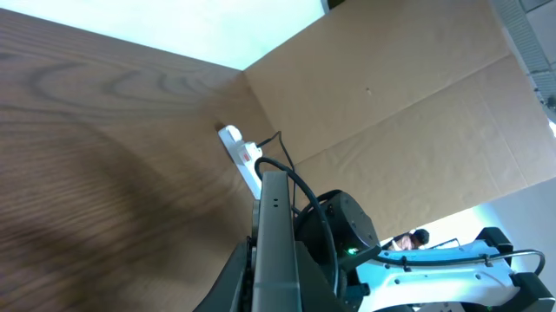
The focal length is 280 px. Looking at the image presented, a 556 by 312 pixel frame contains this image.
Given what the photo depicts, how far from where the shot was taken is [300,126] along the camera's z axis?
1052mm

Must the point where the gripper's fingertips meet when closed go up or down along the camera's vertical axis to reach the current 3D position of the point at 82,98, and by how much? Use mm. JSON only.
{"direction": "up", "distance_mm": 111}

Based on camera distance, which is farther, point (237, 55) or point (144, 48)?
point (237, 55)

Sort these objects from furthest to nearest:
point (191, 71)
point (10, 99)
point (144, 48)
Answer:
point (191, 71) > point (144, 48) > point (10, 99)

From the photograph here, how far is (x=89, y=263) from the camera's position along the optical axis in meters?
0.28

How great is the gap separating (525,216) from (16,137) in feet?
10.55

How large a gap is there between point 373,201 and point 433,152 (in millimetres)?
264

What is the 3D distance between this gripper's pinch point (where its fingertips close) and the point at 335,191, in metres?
0.19

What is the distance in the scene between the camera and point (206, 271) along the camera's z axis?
1.395 ft

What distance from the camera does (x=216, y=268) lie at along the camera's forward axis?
1.473ft

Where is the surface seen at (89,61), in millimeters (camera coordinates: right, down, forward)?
(-284, -141, 415)

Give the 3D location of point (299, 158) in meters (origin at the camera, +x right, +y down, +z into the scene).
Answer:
(0.072, 0.006, 1.075)

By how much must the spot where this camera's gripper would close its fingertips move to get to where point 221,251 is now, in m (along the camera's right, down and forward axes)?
(-0.098, 0.129, 0.384)

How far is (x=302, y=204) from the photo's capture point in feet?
3.02

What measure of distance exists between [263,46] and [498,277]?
34.99 inches

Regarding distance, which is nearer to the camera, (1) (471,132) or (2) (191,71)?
(2) (191,71)

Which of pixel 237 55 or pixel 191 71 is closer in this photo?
pixel 191 71

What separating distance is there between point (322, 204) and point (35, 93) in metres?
0.34

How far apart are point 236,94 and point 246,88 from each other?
0.13 m

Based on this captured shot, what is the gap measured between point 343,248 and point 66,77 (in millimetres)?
400

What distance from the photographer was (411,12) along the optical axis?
2.890ft

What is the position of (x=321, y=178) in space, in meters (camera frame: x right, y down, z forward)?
(0.153, 0.085, 1.065)

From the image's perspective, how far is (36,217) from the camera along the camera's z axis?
0.26m

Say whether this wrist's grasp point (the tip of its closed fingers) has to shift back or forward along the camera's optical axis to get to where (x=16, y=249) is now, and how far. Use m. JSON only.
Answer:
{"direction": "forward", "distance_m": 0.144}

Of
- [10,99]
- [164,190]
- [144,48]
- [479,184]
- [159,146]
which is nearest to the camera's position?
[10,99]

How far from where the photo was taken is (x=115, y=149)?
381 millimetres

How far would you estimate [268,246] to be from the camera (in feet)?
0.27
